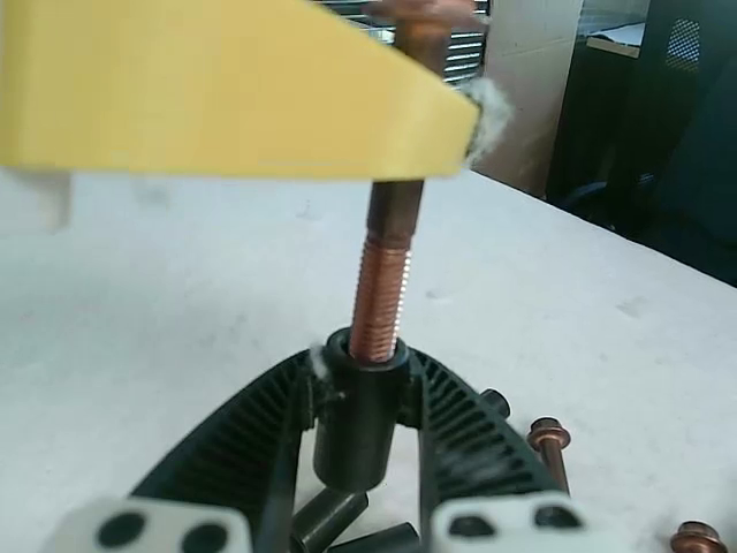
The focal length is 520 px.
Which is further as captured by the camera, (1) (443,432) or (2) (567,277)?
(2) (567,277)

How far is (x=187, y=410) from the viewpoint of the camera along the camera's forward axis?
310mm

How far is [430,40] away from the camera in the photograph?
0.310 ft

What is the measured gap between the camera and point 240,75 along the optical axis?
0.06 metres

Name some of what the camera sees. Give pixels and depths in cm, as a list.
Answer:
- black sleeve (358, 430): 12.3 cm

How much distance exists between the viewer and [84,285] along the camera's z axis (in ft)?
1.30

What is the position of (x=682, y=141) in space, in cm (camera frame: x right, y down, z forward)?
(32.9, -14.7, 56.6)

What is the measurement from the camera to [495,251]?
1.585 ft

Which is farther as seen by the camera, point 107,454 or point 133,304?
point 133,304

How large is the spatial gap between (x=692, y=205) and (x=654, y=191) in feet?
0.15

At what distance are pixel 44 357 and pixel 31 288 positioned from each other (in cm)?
8.4

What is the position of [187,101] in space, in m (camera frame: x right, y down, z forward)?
(-0.022, -0.020, 0.061)

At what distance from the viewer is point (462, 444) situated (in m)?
0.10

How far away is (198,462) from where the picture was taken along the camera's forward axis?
3.52 inches

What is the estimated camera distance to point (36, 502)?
0.26m

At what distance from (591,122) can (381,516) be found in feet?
7.61

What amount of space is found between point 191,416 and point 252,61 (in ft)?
0.93

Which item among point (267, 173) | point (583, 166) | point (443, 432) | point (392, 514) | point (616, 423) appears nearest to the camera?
point (267, 173)
